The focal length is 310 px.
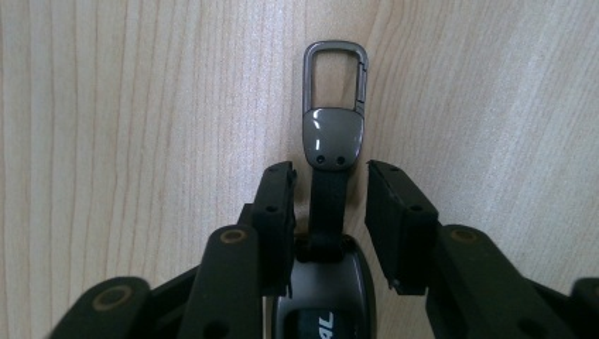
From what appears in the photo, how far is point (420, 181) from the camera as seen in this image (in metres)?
0.113

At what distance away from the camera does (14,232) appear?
0.127 meters

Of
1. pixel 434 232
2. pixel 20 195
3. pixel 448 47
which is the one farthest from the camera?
pixel 20 195

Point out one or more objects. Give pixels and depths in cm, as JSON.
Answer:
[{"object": "key clip", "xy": [335, 99], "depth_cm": 10.8}]

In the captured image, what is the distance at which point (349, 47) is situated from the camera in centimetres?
10.1

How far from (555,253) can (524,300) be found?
0.090 metres

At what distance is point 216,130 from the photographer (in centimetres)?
11.3

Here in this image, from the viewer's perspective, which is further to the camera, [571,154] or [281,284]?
[571,154]

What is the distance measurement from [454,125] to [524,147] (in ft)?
0.088

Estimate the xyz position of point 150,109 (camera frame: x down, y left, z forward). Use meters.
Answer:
(-0.022, 0.055, 0.112)

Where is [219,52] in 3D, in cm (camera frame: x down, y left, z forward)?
(-4.1, 2.8, 10.7)

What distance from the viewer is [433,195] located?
0.374ft

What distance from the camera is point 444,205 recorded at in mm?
115

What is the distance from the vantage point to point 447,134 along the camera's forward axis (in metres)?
0.109

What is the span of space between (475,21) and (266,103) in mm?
75

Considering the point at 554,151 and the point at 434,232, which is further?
the point at 554,151

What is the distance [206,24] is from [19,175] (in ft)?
0.317

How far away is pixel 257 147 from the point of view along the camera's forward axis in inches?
4.47
